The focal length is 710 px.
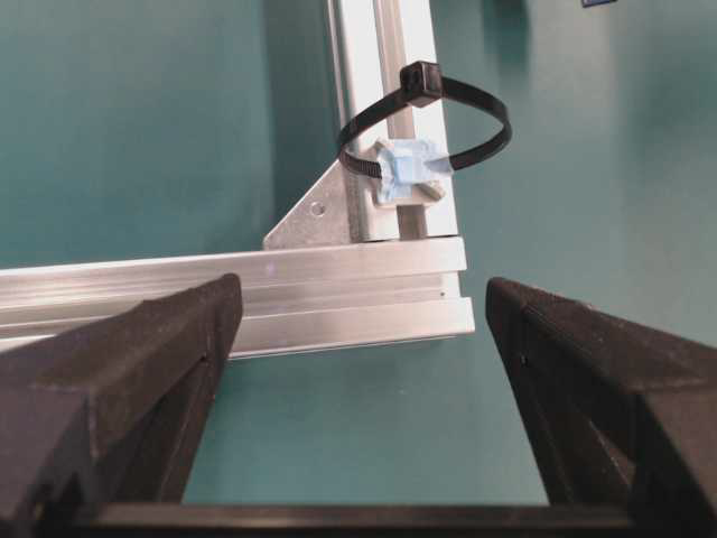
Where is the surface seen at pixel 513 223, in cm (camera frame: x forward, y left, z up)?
(24.9, -5.9, 1.4)

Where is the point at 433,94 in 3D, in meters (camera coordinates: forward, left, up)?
(0.142, -0.017, 0.034)

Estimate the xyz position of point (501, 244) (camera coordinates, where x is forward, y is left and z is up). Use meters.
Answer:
(0.246, -0.054, 0.007)

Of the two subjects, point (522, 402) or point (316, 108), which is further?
point (316, 108)

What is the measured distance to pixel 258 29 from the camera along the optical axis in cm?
24.5

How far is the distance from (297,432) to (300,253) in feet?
0.196

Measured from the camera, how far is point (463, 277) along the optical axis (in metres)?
0.242

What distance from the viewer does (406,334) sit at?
0.676ft

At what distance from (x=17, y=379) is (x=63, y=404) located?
0.033 feet

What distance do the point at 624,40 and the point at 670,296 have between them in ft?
0.320

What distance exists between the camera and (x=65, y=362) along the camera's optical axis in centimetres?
10.4

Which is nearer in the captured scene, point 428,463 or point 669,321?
point 428,463

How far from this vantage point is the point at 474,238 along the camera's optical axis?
0.805ft

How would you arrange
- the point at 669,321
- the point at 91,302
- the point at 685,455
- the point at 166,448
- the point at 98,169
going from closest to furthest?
1. the point at 685,455
2. the point at 166,448
3. the point at 91,302
4. the point at 98,169
5. the point at 669,321

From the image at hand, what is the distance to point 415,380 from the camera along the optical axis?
0.234 metres

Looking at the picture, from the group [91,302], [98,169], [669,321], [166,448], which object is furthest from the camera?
[669,321]

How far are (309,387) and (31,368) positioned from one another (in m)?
0.133

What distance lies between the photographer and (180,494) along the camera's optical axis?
132mm

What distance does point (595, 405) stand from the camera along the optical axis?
0.345 feet

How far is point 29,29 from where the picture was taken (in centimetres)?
23.1

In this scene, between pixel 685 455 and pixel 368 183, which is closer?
pixel 685 455

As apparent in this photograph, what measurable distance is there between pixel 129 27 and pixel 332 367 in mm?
131
